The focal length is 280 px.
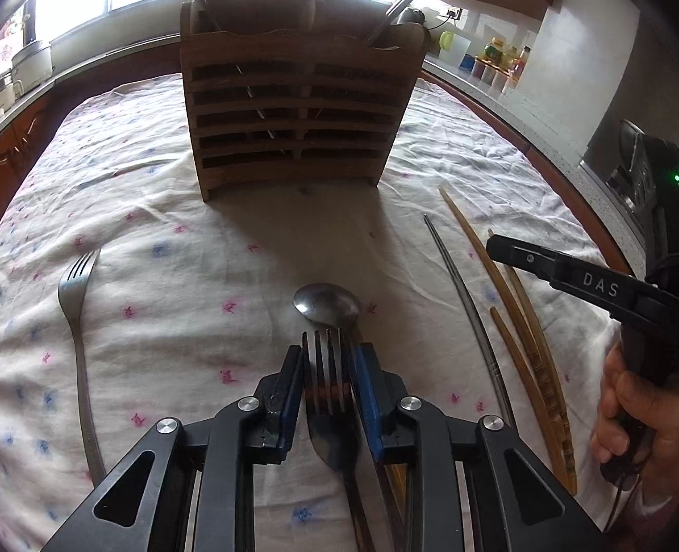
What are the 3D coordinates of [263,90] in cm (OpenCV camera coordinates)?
(-4.2, -10.6, 12.8)

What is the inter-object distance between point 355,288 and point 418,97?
18.32 inches

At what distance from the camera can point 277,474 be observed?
0.305 ft

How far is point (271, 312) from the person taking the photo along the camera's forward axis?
0.14 m

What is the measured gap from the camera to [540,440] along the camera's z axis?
0.387ft

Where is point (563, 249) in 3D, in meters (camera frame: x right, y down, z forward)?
(0.264, -0.033, 0.245)

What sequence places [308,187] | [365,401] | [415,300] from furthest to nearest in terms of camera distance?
[308,187], [415,300], [365,401]

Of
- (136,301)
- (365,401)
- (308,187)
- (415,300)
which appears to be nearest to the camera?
(365,401)

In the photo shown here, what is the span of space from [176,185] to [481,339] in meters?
0.24

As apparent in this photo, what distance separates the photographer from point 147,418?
0.297ft

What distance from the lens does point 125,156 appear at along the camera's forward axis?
0.624 ft

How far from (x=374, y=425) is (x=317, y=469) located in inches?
2.18

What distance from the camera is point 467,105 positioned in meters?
0.56

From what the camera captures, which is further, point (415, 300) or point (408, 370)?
point (415, 300)

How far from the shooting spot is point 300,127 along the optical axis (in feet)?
0.52

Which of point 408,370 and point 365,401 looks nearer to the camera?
point 365,401

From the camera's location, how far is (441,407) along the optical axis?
0.408 ft

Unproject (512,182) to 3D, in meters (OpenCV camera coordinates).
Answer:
(0.236, -0.128, 0.305)

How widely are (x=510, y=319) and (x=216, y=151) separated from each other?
227mm

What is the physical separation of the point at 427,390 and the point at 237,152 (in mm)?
178

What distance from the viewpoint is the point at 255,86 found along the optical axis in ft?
0.41

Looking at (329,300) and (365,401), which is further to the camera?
(329,300)

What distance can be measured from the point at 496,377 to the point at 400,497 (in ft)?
0.30
